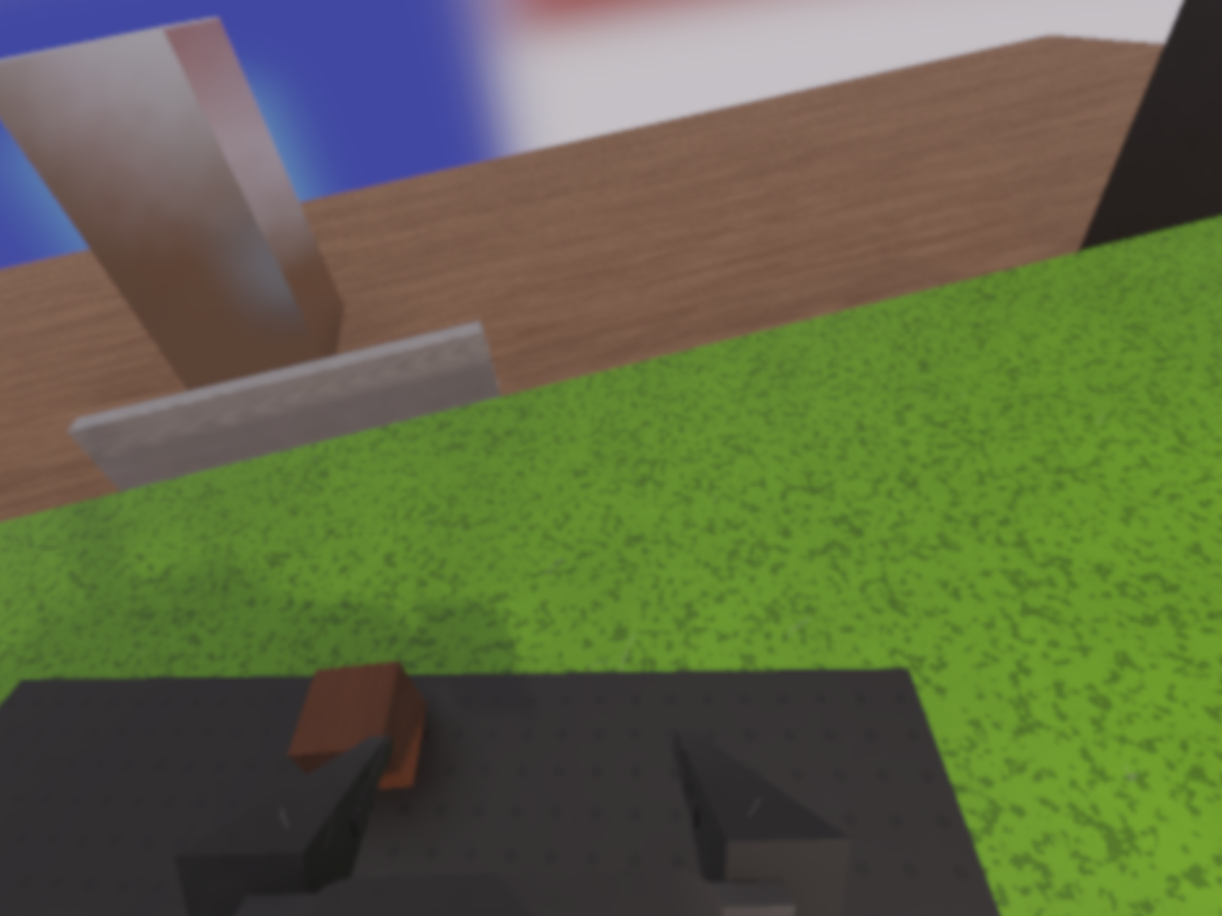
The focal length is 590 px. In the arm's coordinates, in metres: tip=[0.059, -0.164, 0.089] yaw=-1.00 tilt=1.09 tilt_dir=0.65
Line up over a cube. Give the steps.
Cube: at (361, 714)
Where the gripper would land if it went straight down: (573, 833)
Gap right in the picture ≈ -0.073 m
Gap up in the picture ≈ 0.035 m
Picture right, in the arm's axes = (cos(yaw), sin(yaw)) = (cos(-1.00), sin(-1.00)) = (0.540, -0.841)
Picture up, in the arm's axes = (-sin(yaw), cos(yaw)) = (0.841, 0.540)
Move = gap right × picture right + gap up × picture up = -0.073 × (0.540, -0.841) + 0.035 × (0.841, 0.540) = (-0.010, 0.080) m
New position = tip + move = (0.059, -0.164) + (-0.010, 0.080) = (0.049, -0.084) m
Distance to move = √((-0.010)² + 0.080²) = 0.081 m
Lined up to begin with (within 0.02 m)? 0.081 ≥ 0.02, so no
